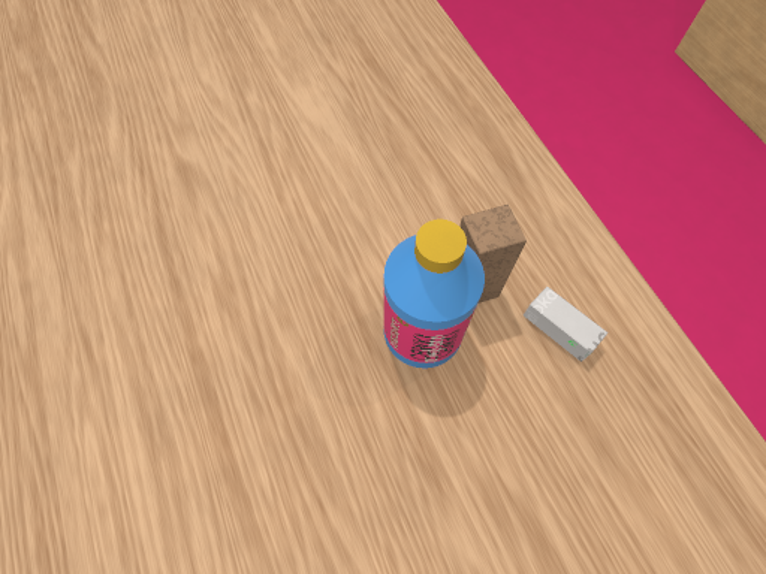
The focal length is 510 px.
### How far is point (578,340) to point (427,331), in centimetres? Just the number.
14.0

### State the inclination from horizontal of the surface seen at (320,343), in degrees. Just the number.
0

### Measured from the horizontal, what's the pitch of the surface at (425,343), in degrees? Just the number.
90

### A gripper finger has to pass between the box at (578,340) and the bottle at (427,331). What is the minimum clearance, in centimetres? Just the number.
5.3

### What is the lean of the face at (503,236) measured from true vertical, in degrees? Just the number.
89

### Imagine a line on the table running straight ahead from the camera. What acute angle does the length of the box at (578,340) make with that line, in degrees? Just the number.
46

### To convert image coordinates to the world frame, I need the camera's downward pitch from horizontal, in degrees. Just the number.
64

